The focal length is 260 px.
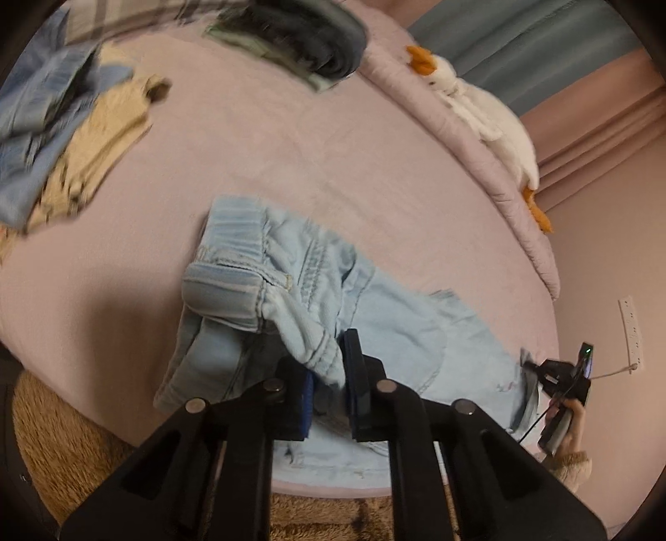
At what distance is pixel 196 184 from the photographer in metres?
0.18

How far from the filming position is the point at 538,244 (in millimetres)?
719

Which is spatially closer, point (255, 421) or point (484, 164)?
point (255, 421)

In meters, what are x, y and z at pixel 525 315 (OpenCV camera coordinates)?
(0.495, 0.113, 0.521)

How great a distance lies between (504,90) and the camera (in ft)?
2.92

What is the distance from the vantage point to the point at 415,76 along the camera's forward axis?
1.620 ft

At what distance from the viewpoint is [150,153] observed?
157 millimetres

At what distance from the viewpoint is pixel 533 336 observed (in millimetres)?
520

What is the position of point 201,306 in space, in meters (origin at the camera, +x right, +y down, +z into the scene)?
(-0.058, 0.015, 0.101)

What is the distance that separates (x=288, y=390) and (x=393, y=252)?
0.23 m

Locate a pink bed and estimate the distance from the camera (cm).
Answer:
(292, 137), 25.8 cm

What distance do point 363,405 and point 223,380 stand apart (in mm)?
75

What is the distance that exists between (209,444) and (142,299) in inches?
4.57

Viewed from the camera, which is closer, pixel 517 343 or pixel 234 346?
pixel 234 346

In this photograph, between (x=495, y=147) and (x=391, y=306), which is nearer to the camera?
(x=391, y=306)

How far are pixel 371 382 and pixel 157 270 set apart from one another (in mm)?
147

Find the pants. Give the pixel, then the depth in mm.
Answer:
(395, 332), 205 mm

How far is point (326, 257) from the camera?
0.586 feet

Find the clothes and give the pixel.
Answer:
(63, 137)

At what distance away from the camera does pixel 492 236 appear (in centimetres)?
53.1
